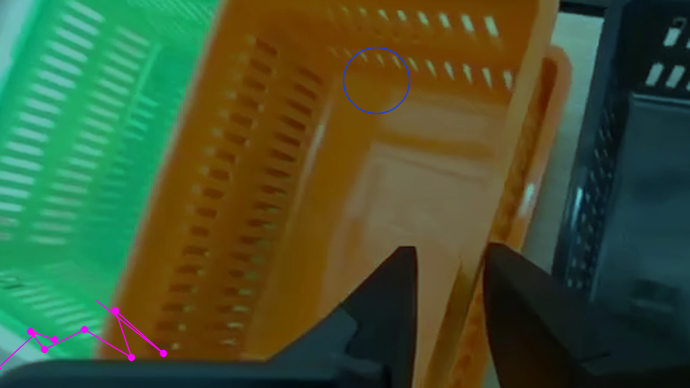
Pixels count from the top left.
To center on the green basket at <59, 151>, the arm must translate left.
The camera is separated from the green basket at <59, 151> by 23 cm.
